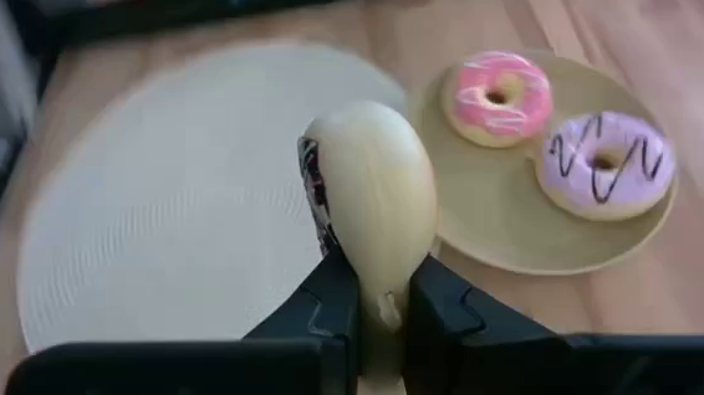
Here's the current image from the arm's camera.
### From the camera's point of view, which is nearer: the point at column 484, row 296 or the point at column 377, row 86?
point at column 484, row 296

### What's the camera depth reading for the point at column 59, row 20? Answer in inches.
18.0

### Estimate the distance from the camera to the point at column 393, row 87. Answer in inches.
14.9

